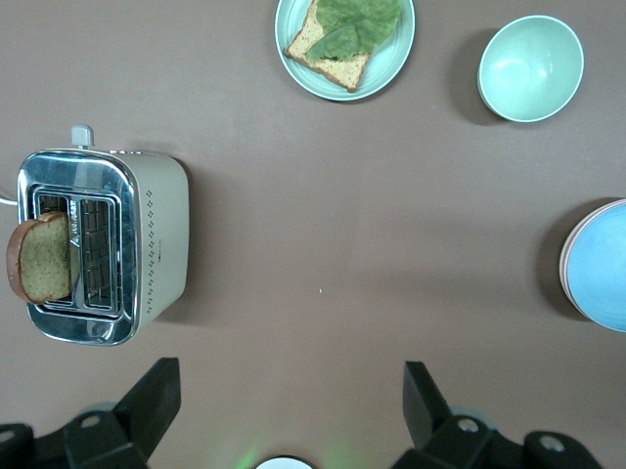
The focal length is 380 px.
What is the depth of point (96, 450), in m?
0.089
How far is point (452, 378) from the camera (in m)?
0.653
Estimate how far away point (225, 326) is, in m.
0.664
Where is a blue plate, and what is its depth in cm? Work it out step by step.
Location: (605, 269)
Endpoints: (592, 212), (592, 320)
Apparent size = 320 - 212 = 108 px
Physical size ≈ 16.7 cm
Depth = focal length * physical size / apparent size = 380 * 16.7 / 108 = 58.8 cm
